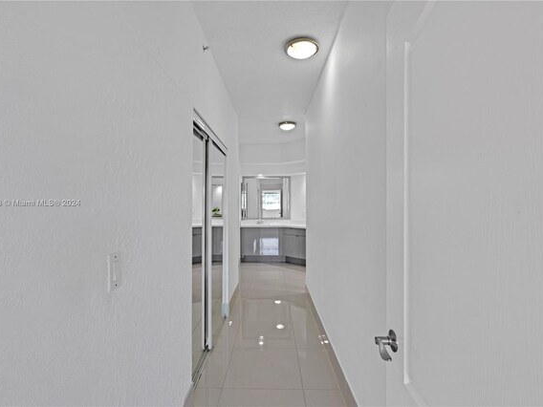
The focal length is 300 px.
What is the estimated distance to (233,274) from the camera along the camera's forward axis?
159 inches

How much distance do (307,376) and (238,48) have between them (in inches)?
110

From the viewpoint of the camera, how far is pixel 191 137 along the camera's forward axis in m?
2.00

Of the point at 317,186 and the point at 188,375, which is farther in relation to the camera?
the point at 317,186

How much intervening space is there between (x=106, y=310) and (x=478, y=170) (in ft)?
3.66

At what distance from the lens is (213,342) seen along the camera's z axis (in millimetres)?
2820

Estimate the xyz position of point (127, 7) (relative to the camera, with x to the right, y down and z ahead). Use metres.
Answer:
(-0.56, -0.76, 1.14)

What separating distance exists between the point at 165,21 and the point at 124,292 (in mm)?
1366

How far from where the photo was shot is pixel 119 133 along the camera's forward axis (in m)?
1.08

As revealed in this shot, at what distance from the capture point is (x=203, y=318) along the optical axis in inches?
102

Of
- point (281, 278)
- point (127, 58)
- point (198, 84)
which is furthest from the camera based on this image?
point (281, 278)

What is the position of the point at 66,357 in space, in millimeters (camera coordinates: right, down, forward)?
(-563, 424, 801)

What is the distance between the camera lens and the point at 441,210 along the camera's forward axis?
0.63 metres

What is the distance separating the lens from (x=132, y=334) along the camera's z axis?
46.4 inches

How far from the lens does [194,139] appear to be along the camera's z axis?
2.27 meters

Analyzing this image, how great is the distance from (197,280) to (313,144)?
7.54 feet

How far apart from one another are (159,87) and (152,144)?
0.98 feet

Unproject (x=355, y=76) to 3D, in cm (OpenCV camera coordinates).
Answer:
(53, -80, 190)

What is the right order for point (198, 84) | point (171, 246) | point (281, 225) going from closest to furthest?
point (171, 246), point (198, 84), point (281, 225)

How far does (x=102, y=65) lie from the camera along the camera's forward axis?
97 centimetres

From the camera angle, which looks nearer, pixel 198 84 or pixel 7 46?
pixel 7 46

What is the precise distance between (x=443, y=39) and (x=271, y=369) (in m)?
2.47

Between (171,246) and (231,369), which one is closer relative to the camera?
(171,246)
